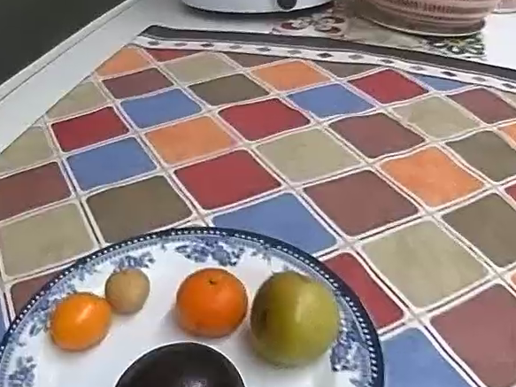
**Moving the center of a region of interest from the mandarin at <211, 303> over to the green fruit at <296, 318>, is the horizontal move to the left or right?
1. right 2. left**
1.

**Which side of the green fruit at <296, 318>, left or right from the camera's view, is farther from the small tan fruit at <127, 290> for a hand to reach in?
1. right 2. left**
1.

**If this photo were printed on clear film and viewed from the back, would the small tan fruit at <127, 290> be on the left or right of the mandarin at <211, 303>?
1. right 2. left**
1.

